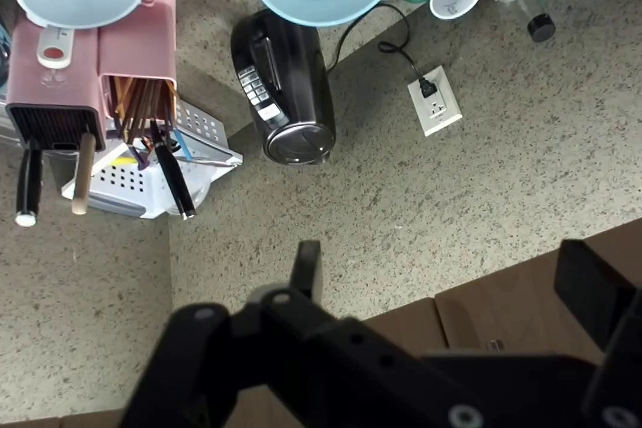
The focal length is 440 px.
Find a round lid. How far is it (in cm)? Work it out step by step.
Pixel: (301, 144)
Edges: (266, 144), (334, 144)
Size in the image = 334 − 266 = 68 px
True size ≈ 11.1 cm
Depth = focal length × true size / size in the image = 440 × 11.1 / 68 = 71.8 cm
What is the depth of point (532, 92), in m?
0.670
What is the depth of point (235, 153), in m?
0.906
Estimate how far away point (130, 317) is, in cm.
89.3
